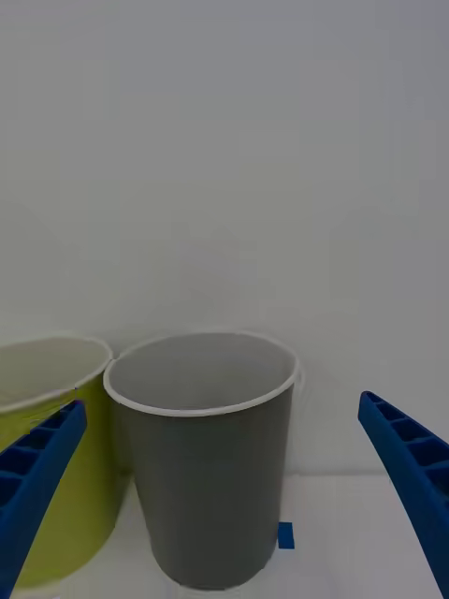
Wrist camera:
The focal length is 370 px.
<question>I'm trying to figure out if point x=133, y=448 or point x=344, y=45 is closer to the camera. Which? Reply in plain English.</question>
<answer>Of point x=133, y=448 and point x=344, y=45, the one in front from the camera's view is point x=133, y=448.</answer>
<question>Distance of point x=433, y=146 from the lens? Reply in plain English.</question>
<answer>Measured from the camera, point x=433, y=146 is 0.429 m away.</answer>
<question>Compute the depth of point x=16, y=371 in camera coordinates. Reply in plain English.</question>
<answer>The camera sees point x=16, y=371 at a depth of 0.495 m.</answer>
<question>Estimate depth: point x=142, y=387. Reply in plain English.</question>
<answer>The depth of point x=142, y=387 is 0.450 m.</answer>
